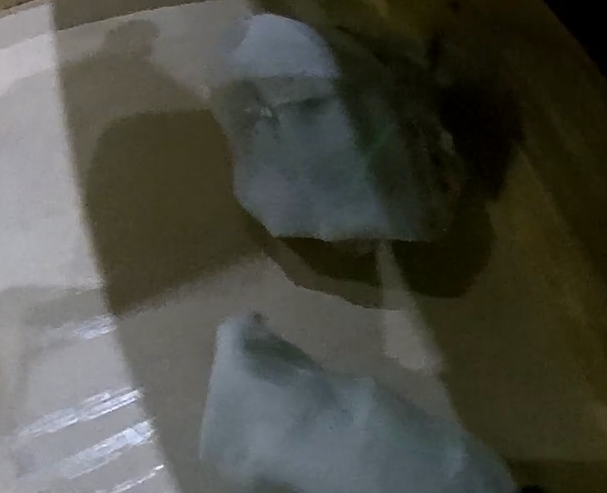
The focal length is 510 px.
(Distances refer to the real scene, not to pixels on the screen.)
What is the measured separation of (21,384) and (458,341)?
0.390 feet

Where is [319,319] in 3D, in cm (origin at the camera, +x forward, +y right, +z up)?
(13.3, 0.4, -1.9)

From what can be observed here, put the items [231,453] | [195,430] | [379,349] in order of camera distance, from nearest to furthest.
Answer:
[231,453] → [195,430] → [379,349]

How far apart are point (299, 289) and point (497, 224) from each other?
0.074 meters

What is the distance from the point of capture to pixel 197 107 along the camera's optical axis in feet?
0.513

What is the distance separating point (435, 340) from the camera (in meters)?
0.138

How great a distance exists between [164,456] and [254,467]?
32mm

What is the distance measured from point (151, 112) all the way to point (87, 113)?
0.068 ft

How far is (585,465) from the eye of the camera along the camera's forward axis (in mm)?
130

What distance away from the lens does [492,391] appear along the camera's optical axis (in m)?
0.135

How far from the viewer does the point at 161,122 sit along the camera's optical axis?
151 millimetres

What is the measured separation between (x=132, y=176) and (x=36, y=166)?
0.101 feet

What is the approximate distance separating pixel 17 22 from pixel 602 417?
25.3cm

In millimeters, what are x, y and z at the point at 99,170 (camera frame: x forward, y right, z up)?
(139, -59, 24)

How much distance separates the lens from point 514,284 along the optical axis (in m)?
0.153

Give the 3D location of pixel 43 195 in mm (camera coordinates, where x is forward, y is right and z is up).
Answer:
(132, -74, 18)

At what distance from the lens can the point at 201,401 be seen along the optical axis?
0.116m

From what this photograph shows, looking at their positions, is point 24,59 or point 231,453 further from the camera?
point 24,59

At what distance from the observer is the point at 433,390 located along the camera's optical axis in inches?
5.14

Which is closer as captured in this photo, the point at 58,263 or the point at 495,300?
the point at 58,263

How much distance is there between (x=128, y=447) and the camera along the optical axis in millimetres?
107

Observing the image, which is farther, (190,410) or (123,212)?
(123,212)

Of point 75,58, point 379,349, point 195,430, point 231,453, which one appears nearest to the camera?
point 231,453
